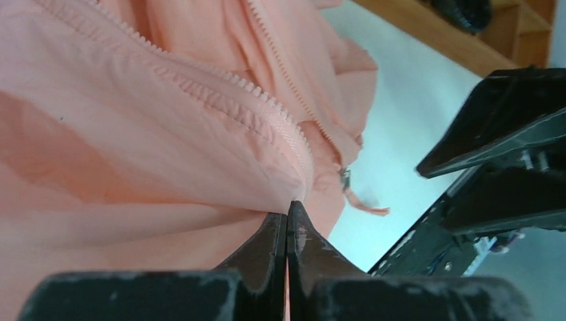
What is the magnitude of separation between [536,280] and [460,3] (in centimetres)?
48.5

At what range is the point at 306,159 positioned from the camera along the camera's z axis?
14.3cm

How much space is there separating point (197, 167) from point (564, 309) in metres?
0.778

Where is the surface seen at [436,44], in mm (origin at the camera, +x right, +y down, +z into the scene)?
(186, -140, 412)

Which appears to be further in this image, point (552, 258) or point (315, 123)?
point (552, 258)

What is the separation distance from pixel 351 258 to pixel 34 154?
29.5cm

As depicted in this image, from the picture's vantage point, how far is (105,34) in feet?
0.534

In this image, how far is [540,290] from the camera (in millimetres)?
572

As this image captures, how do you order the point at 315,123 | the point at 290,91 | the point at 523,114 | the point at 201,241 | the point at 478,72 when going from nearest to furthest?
the point at 201,241 → the point at 523,114 → the point at 290,91 → the point at 315,123 → the point at 478,72

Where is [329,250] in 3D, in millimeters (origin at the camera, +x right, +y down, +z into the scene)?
(12, 23, 90)

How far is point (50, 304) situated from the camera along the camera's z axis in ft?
0.106

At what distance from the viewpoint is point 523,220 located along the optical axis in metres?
0.208

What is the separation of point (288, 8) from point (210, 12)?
0.051 meters

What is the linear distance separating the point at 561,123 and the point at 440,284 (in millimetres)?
191

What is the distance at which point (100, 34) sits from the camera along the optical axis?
0.535ft

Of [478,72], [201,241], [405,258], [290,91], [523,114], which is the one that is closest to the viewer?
[201,241]

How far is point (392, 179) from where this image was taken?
396 millimetres

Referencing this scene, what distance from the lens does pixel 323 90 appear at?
0.265 m

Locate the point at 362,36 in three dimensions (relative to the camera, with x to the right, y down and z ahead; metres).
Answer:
(0.086, -0.133, 0.368)

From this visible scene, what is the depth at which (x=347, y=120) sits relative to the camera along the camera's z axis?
0.305 m

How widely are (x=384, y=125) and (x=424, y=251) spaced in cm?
16.9

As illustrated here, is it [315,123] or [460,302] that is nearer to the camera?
[460,302]

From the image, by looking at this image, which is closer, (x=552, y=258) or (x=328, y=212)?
(x=328, y=212)
